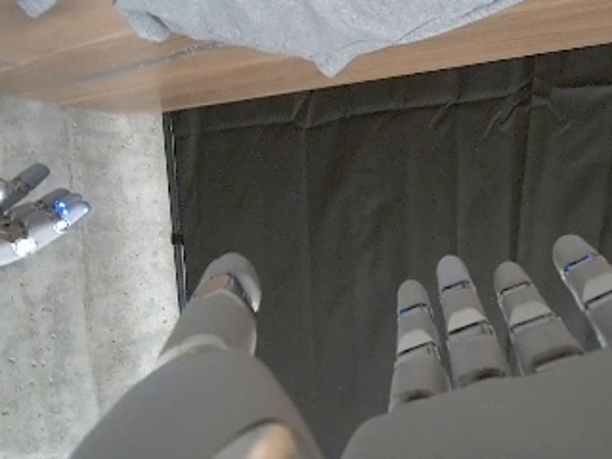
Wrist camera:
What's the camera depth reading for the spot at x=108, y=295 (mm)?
around 1055 mm
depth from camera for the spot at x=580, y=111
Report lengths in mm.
around 551 mm
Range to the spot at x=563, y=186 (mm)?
around 562 mm
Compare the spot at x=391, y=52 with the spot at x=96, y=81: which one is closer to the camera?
the spot at x=391, y=52
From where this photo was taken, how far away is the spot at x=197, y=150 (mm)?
around 1006 mm
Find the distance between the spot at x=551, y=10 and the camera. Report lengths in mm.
around 447 mm
